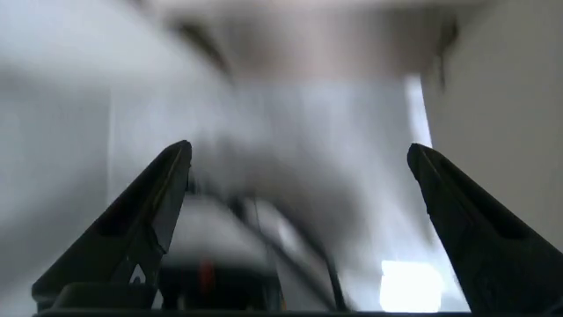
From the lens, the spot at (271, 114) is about 73.1 centimetres away.
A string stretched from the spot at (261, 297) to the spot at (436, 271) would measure 42.8 centimetres.
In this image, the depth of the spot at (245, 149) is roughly 74.7 centimetres.
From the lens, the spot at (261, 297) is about 51.0 centimetres away.
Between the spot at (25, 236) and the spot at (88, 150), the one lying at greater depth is the spot at (88, 150).
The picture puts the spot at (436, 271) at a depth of 67.1 centimetres.
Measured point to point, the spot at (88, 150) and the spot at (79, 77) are 27.0 centimetres apart.
